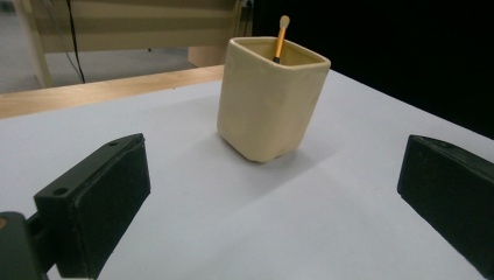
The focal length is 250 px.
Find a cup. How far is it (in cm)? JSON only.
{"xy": [269, 90], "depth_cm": 22.0}
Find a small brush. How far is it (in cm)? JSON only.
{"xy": [279, 49], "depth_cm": 27.7}
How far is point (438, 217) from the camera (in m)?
0.08
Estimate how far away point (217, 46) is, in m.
1.92
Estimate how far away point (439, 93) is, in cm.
95.4
